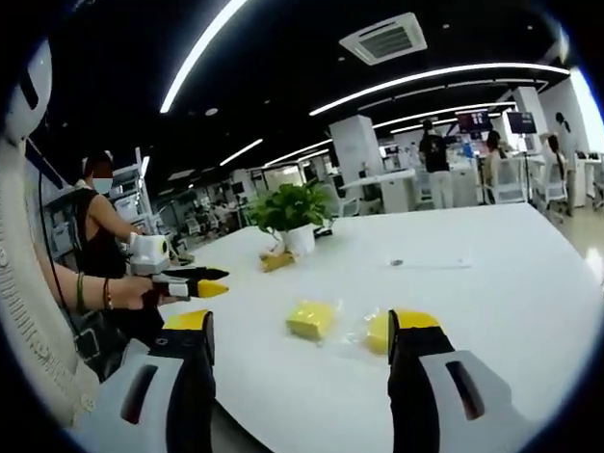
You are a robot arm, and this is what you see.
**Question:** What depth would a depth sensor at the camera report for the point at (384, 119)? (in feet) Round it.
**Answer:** 18 ft

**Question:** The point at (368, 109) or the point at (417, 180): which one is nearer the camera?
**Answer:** the point at (417, 180)

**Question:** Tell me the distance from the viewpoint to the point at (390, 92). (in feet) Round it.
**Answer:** 13 ft

